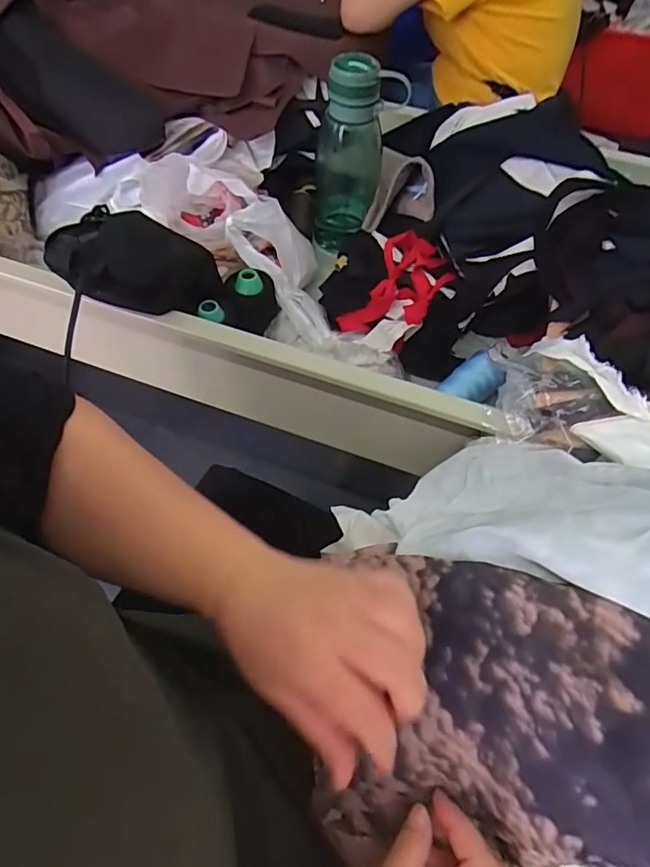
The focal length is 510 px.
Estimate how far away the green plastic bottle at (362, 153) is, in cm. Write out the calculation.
Edges: (377, 60), (318, 247)
Actual size: about 28.0 cm
Size in pixels = sqrt((377 - 318)^2 + (247 - 60)^2) = 196 px
Distance = focal length * actual size / size in pixels = 510 * 28.0 / 196 = 72.9 cm
